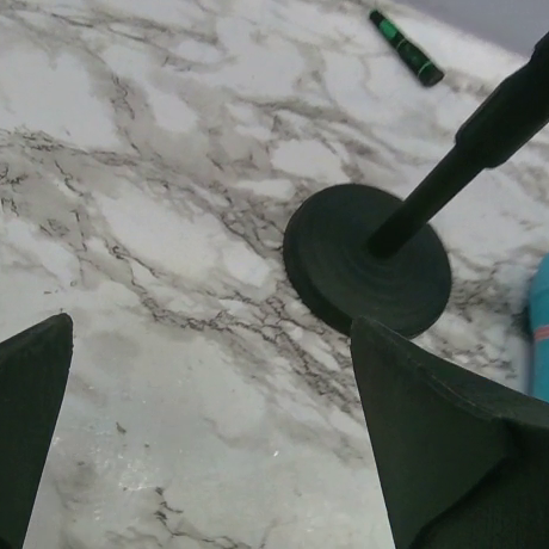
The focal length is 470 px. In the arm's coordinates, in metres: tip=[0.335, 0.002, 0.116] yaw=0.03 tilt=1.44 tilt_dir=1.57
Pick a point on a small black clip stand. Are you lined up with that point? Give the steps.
Small black clip stand: pixel (364, 256)
Going straight down, the gripper lands at: (167, 409)
Gap right in the image ≈ 0.108 m
Gap up in the image ≈ 0.092 m
Image right, in the arm's axes = (cos(yaw), sin(yaw)) = (cos(0.03), sin(0.03)) = (1.000, 0.030)
Image up, in the arm's axes = (-sin(yaw), cos(yaw)) = (-0.030, 1.000)
Move = gap right × image right + gap up × image up = 0.108 × (1.000, 0.030) + 0.092 × (-0.030, 1.000) = (0.105, 0.095) m
Goal = tip + move = (0.335, 0.002) + (0.105, 0.095) = (0.440, 0.097) m
Length of the move = √(0.105² + 0.095²) = 0.142 m
Lined up (within 0.02 m)? 0.142 ≥ 0.02, so no
